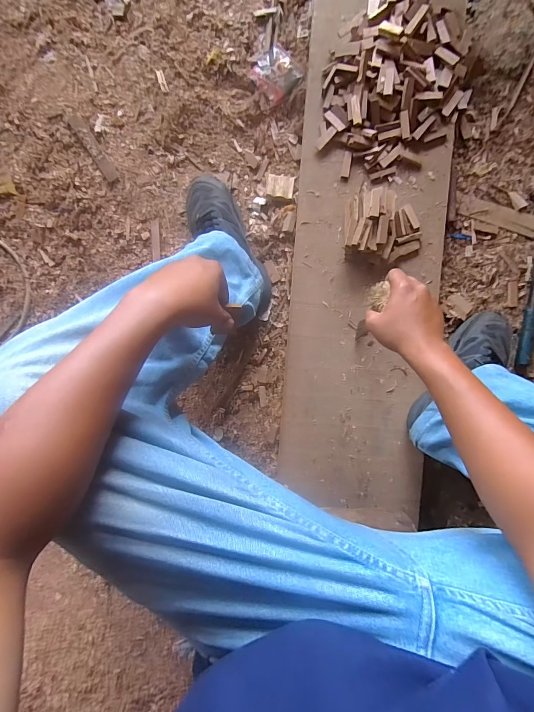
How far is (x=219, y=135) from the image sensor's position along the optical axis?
29.97 inches

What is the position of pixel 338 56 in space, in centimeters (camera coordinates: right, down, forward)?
(13.8, -57.7, 66.3)

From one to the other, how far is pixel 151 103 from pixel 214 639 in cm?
97.3

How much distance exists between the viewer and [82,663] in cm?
76.3

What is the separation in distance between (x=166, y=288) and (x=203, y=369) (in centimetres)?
18.5

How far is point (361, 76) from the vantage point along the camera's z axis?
640 millimetres

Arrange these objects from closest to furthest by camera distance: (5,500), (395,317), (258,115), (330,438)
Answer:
(5,500), (395,317), (330,438), (258,115)

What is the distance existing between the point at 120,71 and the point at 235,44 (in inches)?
10.73

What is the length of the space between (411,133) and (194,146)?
1.484ft

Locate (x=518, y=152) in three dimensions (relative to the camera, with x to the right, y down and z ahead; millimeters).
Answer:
(508, -411, 693)

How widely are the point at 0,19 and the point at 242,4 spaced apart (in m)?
0.566

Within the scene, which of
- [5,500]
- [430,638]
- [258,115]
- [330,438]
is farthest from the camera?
[258,115]

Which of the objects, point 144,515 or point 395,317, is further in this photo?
point 395,317

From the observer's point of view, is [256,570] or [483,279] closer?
[256,570]

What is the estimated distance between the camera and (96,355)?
27.8cm

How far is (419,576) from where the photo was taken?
32.4cm

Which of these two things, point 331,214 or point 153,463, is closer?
point 153,463

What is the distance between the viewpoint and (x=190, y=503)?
0.306 metres

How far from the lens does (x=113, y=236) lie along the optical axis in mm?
767

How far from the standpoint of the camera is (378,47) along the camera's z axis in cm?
63.7

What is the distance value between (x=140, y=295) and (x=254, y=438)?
48.3 cm

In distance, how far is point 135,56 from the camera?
786 millimetres

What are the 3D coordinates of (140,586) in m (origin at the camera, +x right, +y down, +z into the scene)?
(-0.121, 0.220, 0.328)
